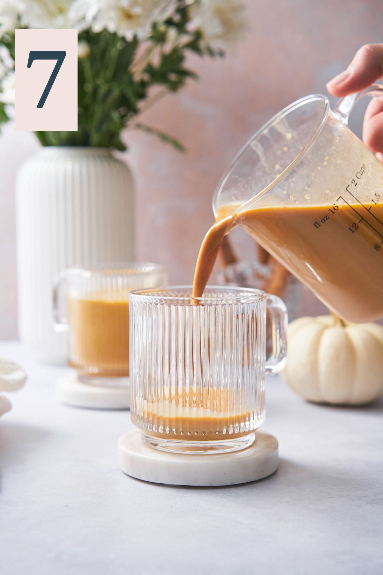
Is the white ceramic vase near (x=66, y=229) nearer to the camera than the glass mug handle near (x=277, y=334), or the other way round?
The glass mug handle is the nearer one.
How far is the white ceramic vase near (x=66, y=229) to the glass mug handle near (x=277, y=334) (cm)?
Roughly 34.2 centimeters in a straight line.
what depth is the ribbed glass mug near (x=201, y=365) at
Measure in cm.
60.5 centimeters, roughly.
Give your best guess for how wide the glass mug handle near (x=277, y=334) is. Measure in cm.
Best guess: 1.3 centimeters.
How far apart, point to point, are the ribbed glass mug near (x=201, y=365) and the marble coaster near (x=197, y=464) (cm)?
It's about 5.9 centimeters.
